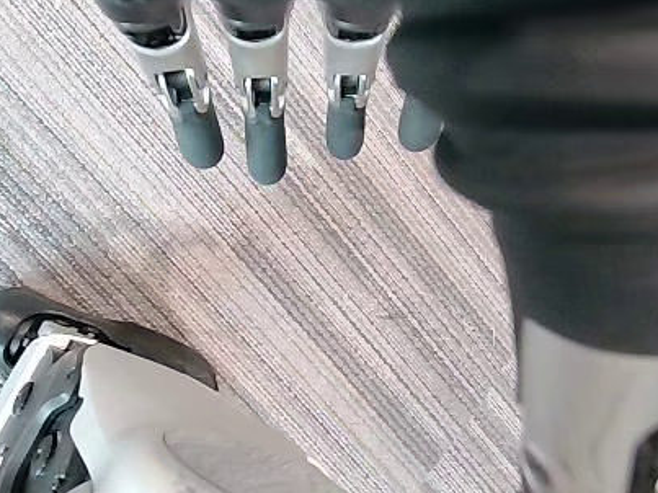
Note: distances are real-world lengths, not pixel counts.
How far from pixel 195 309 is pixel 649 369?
38.0 centimetres

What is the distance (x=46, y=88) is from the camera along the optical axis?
0.376 m

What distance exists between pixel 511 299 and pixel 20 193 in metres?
0.401

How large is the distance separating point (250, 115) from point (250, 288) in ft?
0.951

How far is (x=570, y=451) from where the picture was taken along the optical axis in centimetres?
7.3

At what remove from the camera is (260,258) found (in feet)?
1.426

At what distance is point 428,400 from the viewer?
491mm

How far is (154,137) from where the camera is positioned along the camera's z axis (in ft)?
1.326

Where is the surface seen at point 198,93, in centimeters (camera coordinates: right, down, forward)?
(-4.0, -4.7, 14.8)

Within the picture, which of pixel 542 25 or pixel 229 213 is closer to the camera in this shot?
pixel 542 25

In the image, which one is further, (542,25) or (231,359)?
(231,359)

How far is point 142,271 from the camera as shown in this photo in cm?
39.6

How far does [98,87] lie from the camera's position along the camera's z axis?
39.0cm

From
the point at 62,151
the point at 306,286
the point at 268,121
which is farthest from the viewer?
the point at 306,286

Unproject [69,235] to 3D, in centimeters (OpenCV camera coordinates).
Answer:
(-20.7, -0.9, 37.9)

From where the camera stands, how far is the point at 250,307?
429 millimetres

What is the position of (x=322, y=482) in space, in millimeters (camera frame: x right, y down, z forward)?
(-2, 62, 132)

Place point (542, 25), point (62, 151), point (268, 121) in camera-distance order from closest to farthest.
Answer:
1. point (542, 25)
2. point (268, 121)
3. point (62, 151)

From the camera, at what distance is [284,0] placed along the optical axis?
87mm

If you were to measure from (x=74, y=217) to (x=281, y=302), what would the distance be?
0.611ft

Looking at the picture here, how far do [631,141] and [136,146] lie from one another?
1.321 ft

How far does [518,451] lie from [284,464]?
47.9 cm
